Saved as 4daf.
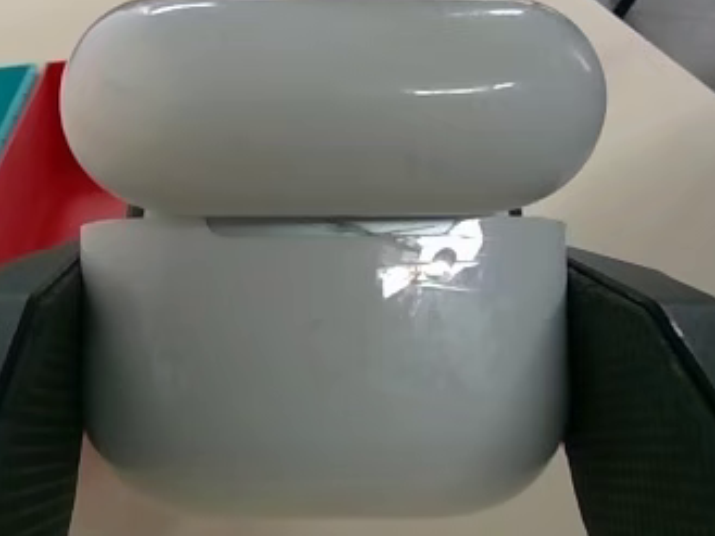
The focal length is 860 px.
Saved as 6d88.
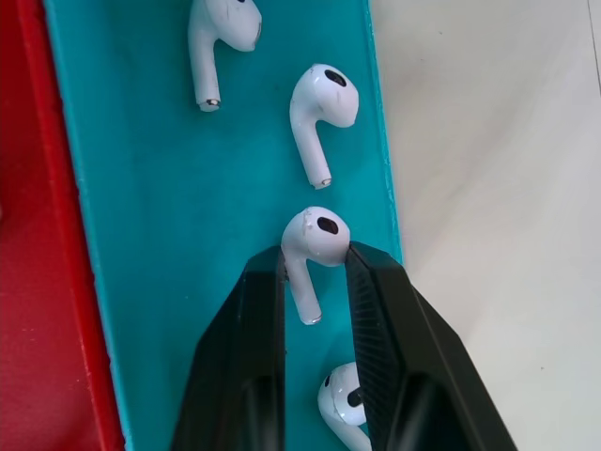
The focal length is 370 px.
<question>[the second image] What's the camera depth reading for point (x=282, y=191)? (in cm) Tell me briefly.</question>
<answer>Somewhere near 11 centimetres.</answer>
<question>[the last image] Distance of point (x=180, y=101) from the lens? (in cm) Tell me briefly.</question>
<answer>11 centimetres from the camera.</answer>
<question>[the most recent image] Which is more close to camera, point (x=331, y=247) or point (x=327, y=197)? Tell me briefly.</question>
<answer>Point (x=331, y=247) is the nearer one.</answer>
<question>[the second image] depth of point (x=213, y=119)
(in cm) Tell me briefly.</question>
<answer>Maybe 11 centimetres.</answer>
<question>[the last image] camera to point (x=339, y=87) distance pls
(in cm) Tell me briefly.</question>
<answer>Point (x=339, y=87) sits about 10 centimetres away.</answer>
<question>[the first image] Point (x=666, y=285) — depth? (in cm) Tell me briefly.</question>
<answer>Approximately 9 centimetres.</answer>
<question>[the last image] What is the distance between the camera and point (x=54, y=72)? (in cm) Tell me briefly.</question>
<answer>Somewhere near 7 centimetres.</answer>
